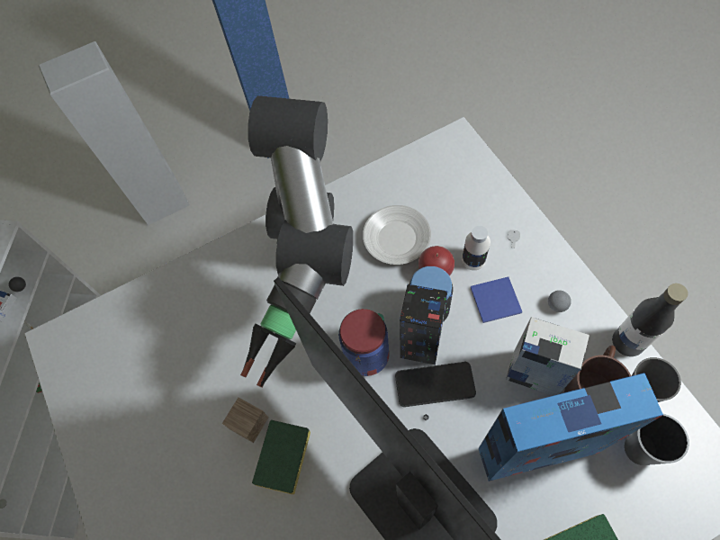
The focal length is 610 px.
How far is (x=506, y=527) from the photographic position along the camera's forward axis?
1021 millimetres

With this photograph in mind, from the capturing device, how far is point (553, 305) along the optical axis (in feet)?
3.79

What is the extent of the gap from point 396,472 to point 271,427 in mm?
236

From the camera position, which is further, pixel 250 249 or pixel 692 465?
pixel 250 249

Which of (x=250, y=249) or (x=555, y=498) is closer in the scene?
(x=555, y=498)

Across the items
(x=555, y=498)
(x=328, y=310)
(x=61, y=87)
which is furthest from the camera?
(x=61, y=87)

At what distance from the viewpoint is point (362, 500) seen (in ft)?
3.43

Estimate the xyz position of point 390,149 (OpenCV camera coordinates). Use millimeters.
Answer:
(122, -486, 2458)

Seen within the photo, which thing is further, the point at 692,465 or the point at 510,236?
the point at 510,236

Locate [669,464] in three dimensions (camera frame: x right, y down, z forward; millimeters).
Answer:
(533, 336, 1048)

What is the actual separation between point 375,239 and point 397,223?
0.199 ft

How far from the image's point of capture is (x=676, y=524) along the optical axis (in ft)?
3.30

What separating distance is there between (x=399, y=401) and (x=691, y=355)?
4.456 feet

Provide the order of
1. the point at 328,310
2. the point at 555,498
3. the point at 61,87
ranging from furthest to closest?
the point at 61,87
the point at 328,310
the point at 555,498

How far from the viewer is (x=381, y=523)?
102.8cm

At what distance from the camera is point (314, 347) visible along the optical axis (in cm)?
83.8

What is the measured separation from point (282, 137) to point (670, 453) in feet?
2.69

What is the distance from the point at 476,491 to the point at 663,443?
32.8 cm

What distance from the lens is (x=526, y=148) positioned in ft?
7.93

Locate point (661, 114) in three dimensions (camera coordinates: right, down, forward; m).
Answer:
(1.216, -0.625, 2.445)

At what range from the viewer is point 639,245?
2.20 m

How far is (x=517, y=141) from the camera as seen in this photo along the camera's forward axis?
243.4 cm

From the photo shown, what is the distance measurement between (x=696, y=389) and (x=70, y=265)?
225.7 cm
